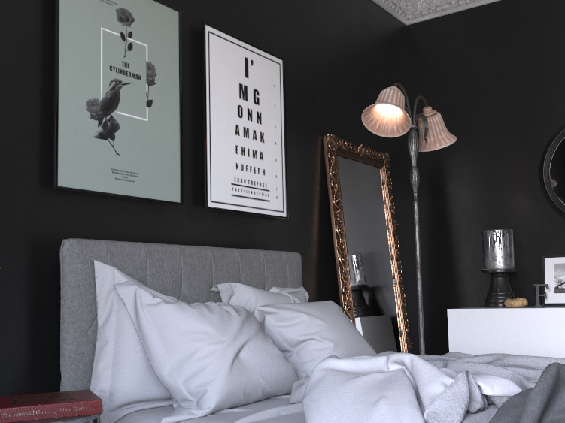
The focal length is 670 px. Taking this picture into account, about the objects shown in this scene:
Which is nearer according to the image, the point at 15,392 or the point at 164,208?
the point at 15,392

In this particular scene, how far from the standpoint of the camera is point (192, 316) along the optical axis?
9.05ft

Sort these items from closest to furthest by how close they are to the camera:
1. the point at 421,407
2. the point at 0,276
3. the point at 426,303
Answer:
the point at 421,407 → the point at 0,276 → the point at 426,303

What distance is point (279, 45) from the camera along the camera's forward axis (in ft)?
14.9

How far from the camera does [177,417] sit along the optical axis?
96.6 inches

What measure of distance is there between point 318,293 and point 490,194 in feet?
6.51

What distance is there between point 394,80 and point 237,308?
138 inches

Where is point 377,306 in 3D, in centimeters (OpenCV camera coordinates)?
(72, 73, 506)

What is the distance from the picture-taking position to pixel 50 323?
290cm

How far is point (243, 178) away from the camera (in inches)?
158

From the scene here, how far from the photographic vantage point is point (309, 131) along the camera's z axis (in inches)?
187

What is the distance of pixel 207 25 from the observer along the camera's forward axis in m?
3.86

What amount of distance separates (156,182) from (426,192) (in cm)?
327

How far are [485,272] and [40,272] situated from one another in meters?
3.68

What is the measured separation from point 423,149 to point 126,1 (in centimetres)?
240

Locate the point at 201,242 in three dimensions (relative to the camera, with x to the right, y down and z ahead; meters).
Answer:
(-0.45, 0.17, 3.72)

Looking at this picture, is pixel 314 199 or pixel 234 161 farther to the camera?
pixel 314 199

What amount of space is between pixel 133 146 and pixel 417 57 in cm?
369

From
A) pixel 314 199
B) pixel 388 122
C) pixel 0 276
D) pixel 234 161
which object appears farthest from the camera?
pixel 314 199

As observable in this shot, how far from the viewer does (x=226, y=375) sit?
2.60 meters

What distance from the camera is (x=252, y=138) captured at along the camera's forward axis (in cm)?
411

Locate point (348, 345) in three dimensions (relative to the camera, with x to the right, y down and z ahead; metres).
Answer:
(0.34, 0.68, 3.35)

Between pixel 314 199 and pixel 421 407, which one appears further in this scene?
pixel 314 199
